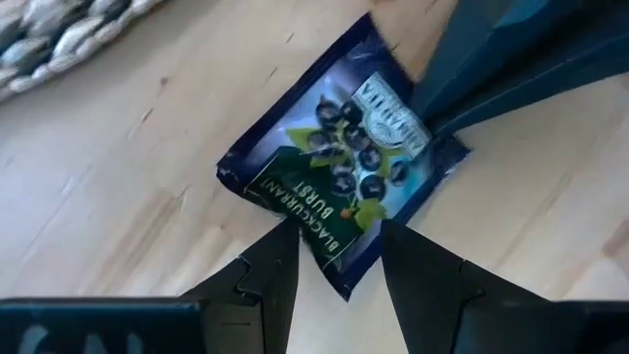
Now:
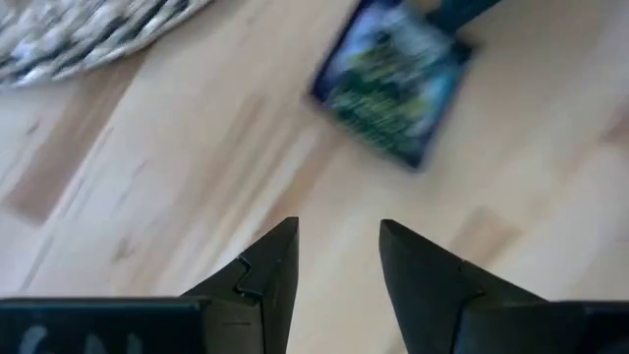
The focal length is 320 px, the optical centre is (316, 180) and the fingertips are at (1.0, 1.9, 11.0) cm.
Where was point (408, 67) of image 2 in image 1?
[376, 156]
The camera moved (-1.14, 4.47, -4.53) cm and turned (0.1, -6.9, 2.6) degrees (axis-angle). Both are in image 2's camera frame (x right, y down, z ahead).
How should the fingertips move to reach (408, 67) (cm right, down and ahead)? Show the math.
Same point in image 1: (376, 156)
Lens distortion: small
Corrected for the turn = (376, 156) rotated by (-0.1, 6.9, -2.6) degrees = (416, 152)
Shift in y = 152 − 67 = 85 px
Pixels from centre = 152 − 180 = -28 px
Depth = (focal length × move down − pixels from centre × move ahead) ÷ shift = (320 × 4.47 − (-28) × (-4.53)) ÷ 85 = (1430.4 − 126.84) ÷ 85 = 1303.56 ÷ 85 = 15.3 cm
Right of the camera = (x − centre x) × depth ÷ focal length = (408 − 316) × 15.3 ÷ 320 = 4.4 cm
Down from the camera = (y − centre y) × depth ÷ focal length = (67 − 180) × 15.3 ÷ 320 = -5.4 cm
From the fingertips = (right, down, depth) − fingertips = (4.4, -5.4, 15.3) − (1.0, 1.9, 11.0) = (3.4, -7.3, 4.3) cm
Would the fingertips close on that exact spot? no
